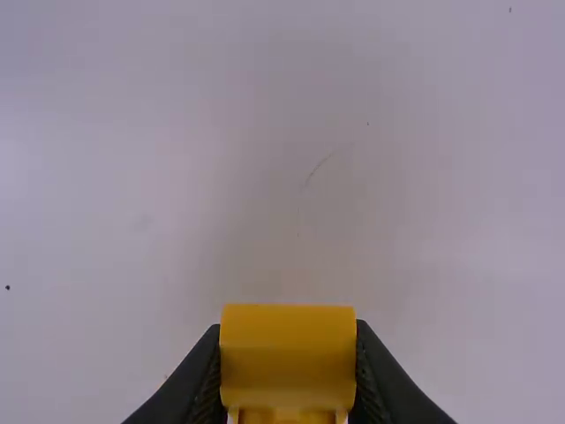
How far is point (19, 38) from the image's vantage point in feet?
0.395

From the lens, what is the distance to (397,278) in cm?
14.2

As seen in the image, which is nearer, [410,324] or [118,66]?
[118,66]

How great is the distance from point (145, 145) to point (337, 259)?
0.086m

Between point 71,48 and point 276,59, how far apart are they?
7.3cm

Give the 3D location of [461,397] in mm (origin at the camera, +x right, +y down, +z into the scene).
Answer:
(78, 80, 151)

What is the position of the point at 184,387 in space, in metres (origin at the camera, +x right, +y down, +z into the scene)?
(-0.018, 0.031, 0.062)

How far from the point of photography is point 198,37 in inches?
4.89

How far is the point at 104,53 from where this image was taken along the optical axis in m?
0.123

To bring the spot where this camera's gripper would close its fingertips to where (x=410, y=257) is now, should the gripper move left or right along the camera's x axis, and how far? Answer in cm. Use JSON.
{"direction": "right", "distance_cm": 5.1}

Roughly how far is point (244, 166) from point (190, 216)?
29 mm

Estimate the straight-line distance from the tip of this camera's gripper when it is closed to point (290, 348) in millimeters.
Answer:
15

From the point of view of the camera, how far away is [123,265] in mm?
134

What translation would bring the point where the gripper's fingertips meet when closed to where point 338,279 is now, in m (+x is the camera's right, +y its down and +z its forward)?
(0.022, -0.009, 0.045)

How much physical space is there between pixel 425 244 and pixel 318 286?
0.047m

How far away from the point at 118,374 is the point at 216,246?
2.64 inches

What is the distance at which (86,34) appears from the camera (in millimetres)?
122

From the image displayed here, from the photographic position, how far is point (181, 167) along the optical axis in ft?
0.427

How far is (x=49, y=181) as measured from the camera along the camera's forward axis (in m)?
0.128

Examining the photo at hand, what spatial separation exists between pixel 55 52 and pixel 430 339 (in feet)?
0.601

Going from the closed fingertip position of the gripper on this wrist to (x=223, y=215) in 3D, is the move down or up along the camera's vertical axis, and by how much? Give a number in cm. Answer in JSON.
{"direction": "up", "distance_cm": 3.5}

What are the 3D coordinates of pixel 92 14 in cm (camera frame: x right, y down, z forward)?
(-6.7, -7.1, 12.1)

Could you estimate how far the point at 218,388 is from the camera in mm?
79
